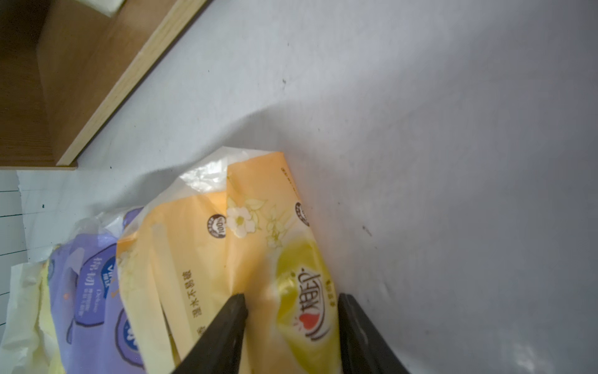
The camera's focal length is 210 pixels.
[INFO] the purple plastic-wrapped tissue pack at (94,291) camera depth: 0.118 meters
[INFO] the peach-orange plastic-wrapped tissue pack at (252,259) offset above or below gripper aim (wrist camera): up 0.030 meters
[INFO] TCP-closest the round dark seal or the red heart: the red heart
[INFO] end effector lateral offset to the purple plastic-wrapped tissue pack at (94,291): left 0.113 meters
